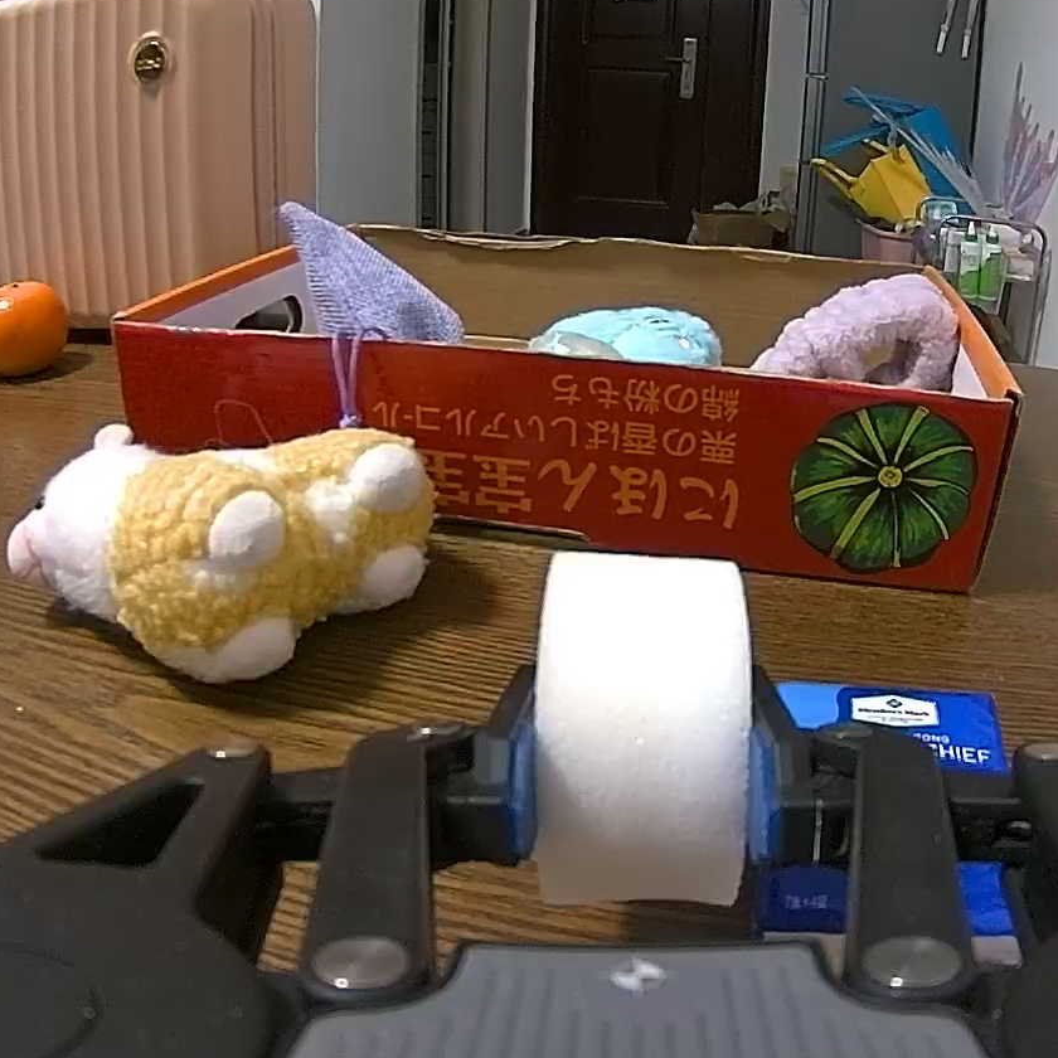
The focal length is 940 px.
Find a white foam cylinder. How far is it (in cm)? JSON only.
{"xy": [641, 680], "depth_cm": 11.8}
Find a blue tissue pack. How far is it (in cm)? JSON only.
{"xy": [796, 897], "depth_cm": 14.7}
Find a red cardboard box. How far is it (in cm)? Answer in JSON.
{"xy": [844, 481], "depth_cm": 29.3}
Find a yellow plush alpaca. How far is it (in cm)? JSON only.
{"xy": [214, 556], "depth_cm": 21.4}
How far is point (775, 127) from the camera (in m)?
4.541
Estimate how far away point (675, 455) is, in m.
0.298
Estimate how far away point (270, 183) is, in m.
0.545
